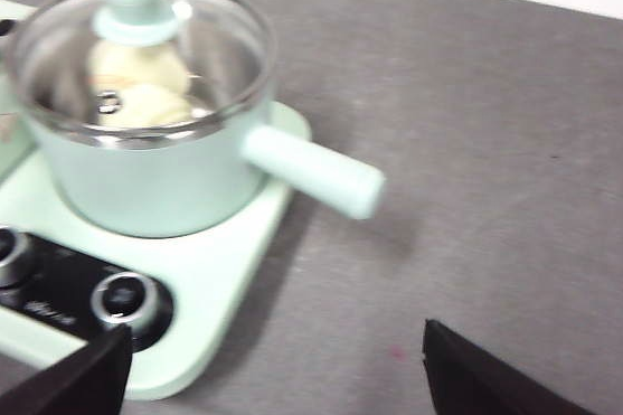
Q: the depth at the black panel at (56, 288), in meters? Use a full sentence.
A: The distance between the lens and the black panel at (56, 288) is 0.299 m.
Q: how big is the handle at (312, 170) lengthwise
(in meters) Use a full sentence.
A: In real life, the handle at (312, 170) is about 0.086 m long.
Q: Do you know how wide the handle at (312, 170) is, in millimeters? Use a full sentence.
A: The physical width of the handle at (312, 170) comes out to 28 mm.
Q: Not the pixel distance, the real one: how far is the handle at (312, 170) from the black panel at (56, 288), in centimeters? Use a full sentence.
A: The actual distance between the handle at (312, 170) and the black panel at (56, 288) is close to 16.6 cm.
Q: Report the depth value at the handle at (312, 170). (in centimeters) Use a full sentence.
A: The distance between the lens and the handle at (312, 170) is 28.2 cm.
